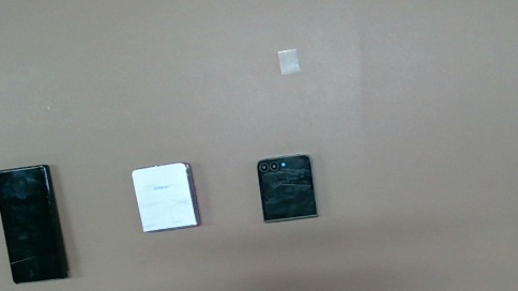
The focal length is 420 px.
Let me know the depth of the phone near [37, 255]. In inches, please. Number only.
22.0
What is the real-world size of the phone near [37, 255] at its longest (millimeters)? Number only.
154
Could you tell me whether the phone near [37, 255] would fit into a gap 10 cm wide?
yes
